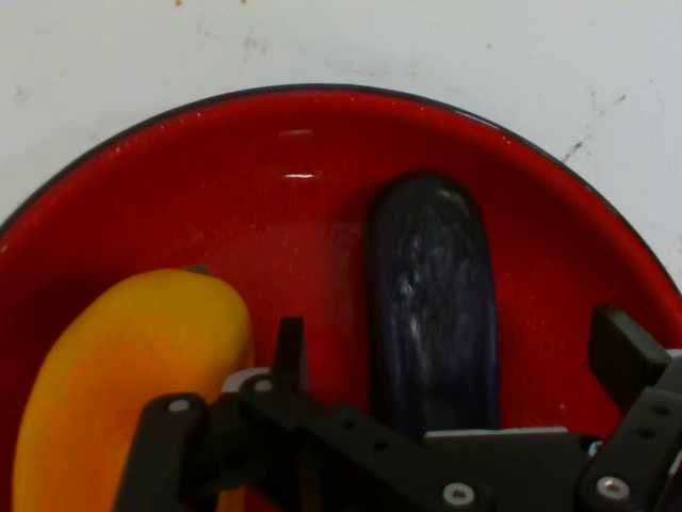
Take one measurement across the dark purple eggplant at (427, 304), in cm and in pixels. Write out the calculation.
Actual size ≈ 3.9 cm
Opposite edges: (369, 306), (495, 302)
Size in the image = √((495 - 369)² + (306 - 302)²) = 126 px
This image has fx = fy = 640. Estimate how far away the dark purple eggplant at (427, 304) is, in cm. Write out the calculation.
Distance from the camera = focal length × actual size / size in the image = 640 × 3.9 / 126 = 19.8 cm
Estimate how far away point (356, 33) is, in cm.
26.2
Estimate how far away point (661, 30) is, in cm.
27.0
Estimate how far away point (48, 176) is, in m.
0.24
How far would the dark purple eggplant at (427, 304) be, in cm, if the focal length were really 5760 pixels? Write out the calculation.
Distance from the camera = focal length × actual size / size in the image = 5760 × 3.9 / 126 = 178.3 cm
